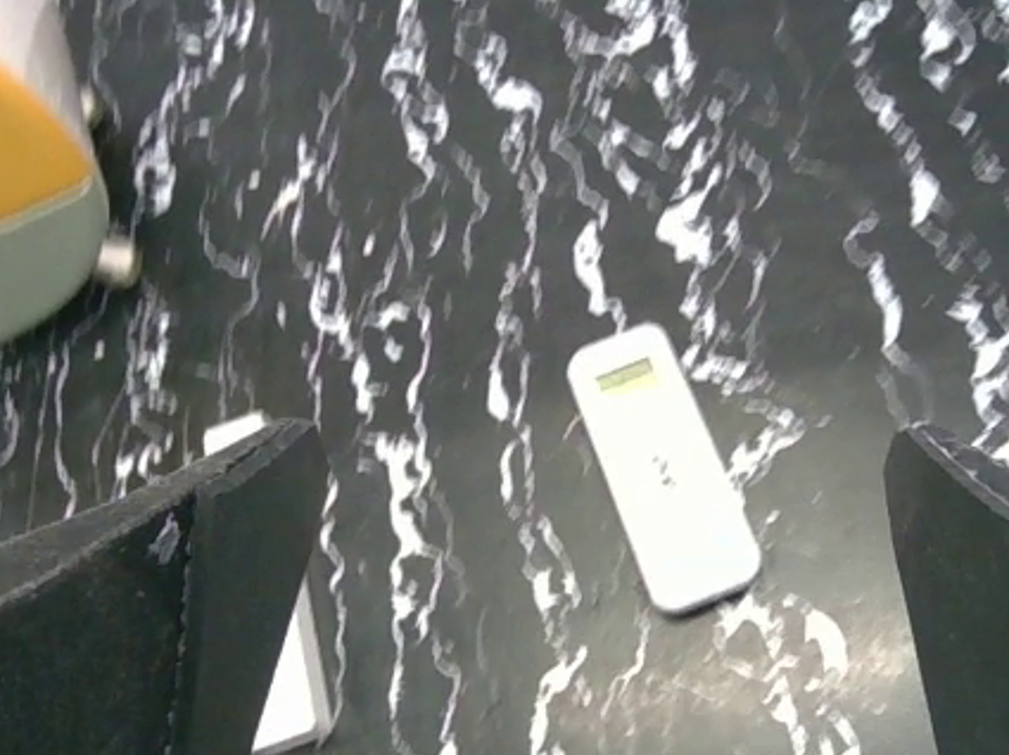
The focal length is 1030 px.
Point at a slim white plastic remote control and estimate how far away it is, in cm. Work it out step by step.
Location: (682, 514)
Edge pixels: (615, 336), (714, 598)
Size in the image = sqrt((714 - 615)**2 + (598 - 336)**2) = 280 px
Actual size ~ 13.4 cm
Depth = focal length * actual size / size in the image = 1030 * 13.4 / 280 = 49.3 cm
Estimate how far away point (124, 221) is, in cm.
59.2
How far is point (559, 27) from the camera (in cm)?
62.2
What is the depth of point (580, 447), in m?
0.498
